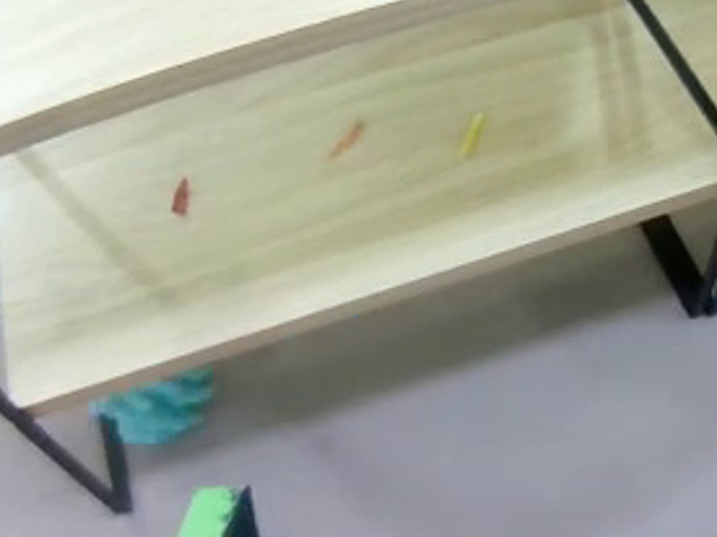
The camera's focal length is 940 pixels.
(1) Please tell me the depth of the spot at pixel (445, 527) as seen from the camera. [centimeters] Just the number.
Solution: 56.0
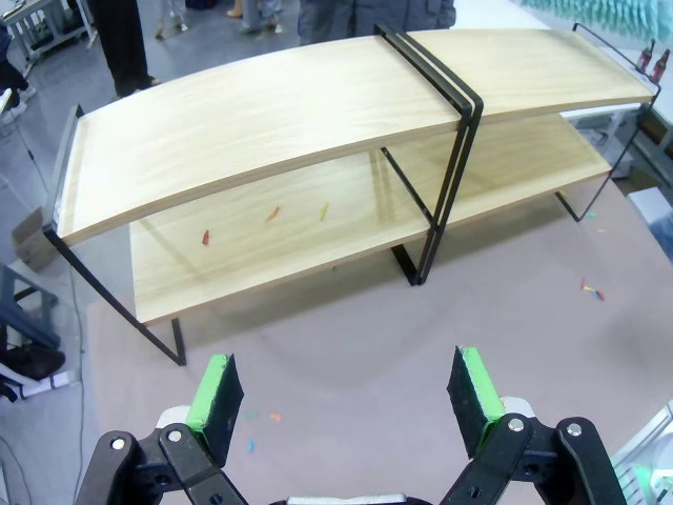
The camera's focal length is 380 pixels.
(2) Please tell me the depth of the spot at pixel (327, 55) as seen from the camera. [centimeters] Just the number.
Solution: 40.9
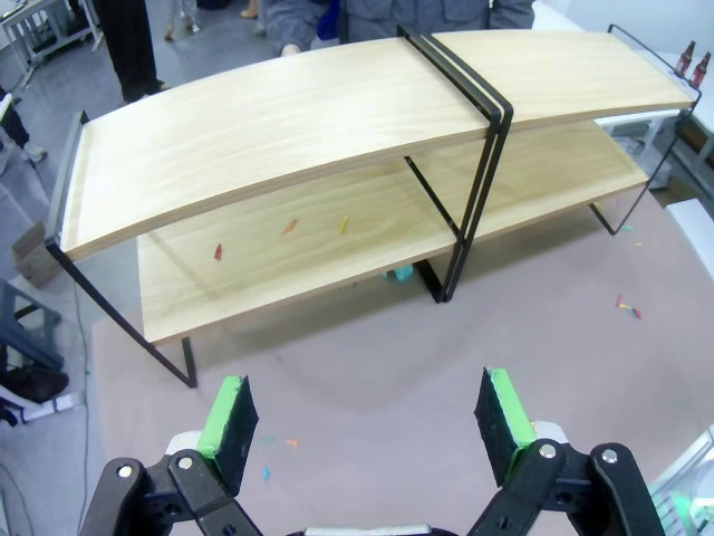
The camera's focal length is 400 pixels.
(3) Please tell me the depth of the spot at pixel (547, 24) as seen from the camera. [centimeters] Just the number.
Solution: 113.6
